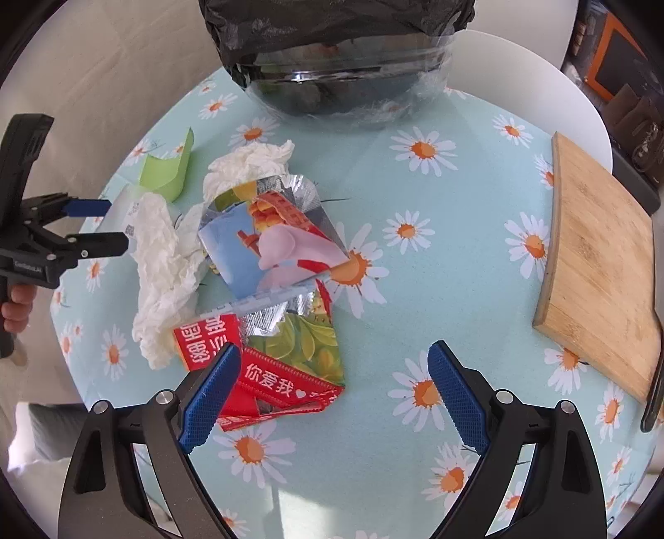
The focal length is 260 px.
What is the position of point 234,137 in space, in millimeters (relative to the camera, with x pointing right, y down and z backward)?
(-112, -161, -251)

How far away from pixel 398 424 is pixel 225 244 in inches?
6.42

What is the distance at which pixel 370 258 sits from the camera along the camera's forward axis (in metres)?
0.18

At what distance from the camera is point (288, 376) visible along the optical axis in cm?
15.3

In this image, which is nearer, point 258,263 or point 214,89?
point 258,263

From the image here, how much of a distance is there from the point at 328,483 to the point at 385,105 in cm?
31.2

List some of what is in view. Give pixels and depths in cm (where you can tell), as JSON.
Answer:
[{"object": "tissue", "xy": [167, 265], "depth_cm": 15.9}, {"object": "bamboo cutting board", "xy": [601, 270]}, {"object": "black bag", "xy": [343, 53]}, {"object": "red wrapper", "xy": [281, 384], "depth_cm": 15.0}]

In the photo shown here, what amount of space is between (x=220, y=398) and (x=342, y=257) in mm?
113

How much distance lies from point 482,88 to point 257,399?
0.46 m

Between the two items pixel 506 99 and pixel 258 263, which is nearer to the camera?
pixel 258 263

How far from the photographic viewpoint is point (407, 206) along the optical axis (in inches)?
7.45

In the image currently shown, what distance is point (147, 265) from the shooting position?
0.15m

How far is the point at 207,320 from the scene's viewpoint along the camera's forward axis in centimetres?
15.5

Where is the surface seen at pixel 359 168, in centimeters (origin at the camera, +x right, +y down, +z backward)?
(2.5, -9.3, -20.8)

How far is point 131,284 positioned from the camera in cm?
21.1

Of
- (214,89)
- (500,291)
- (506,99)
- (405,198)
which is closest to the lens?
(500,291)

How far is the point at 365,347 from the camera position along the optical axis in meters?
0.16

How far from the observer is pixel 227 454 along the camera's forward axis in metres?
0.15
